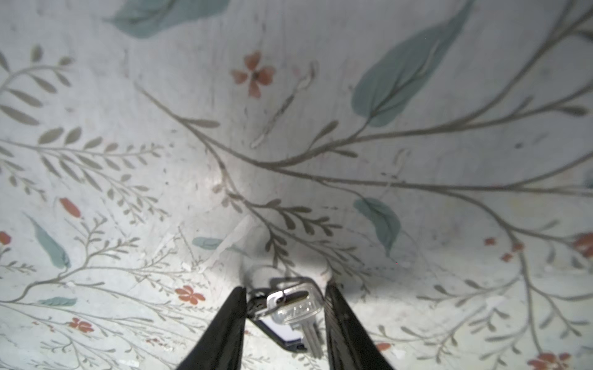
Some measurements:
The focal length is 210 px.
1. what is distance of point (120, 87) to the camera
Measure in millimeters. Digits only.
62
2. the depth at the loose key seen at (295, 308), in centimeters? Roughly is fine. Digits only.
10
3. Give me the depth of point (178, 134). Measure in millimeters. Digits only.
67
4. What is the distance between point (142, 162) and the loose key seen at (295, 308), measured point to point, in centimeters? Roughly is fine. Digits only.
9
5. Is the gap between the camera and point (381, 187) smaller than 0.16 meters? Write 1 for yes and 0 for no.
1
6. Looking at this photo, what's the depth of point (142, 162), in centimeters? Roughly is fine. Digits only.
7
